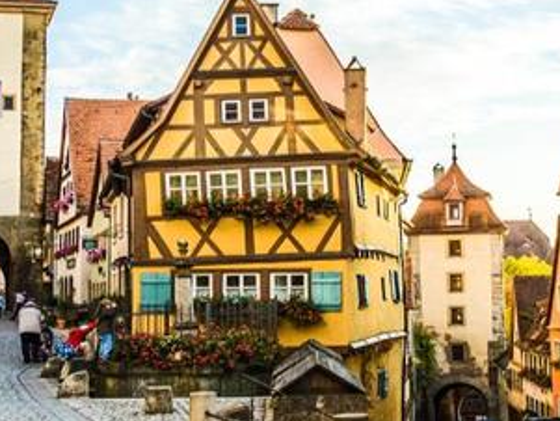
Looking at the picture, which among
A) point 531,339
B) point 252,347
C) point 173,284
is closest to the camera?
point 252,347

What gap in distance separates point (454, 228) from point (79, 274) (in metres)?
18.4

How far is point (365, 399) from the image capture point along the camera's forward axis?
56.0 ft

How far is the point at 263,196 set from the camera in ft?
98.0

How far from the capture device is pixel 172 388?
2342 centimetres

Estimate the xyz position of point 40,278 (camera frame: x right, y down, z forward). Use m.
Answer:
(-9.97, 2.82, 56.38)

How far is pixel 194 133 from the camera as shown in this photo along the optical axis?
30397 mm

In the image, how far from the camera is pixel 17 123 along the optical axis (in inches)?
2212

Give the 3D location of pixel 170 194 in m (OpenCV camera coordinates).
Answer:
(-2.46, -0.36, 30.25)

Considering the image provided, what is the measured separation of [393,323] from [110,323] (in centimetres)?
1093

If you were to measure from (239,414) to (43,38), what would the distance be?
129 ft

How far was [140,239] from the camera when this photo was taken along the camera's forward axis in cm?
3010

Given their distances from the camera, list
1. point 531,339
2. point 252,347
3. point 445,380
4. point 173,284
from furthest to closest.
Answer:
point 445,380, point 531,339, point 173,284, point 252,347

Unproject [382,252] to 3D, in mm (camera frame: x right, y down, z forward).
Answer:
(2786, 1132, 35903)

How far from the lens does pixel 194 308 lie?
28.5 metres

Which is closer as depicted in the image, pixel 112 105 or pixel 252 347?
pixel 252 347

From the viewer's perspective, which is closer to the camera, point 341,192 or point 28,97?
point 341,192

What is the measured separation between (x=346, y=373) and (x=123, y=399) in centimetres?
779

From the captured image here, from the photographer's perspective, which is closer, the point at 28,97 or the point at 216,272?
the point at 216,272

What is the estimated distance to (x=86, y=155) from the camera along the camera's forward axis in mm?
55649

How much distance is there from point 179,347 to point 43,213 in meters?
35.7

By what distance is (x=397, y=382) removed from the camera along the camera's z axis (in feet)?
126

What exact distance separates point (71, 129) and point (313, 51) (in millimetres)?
14855
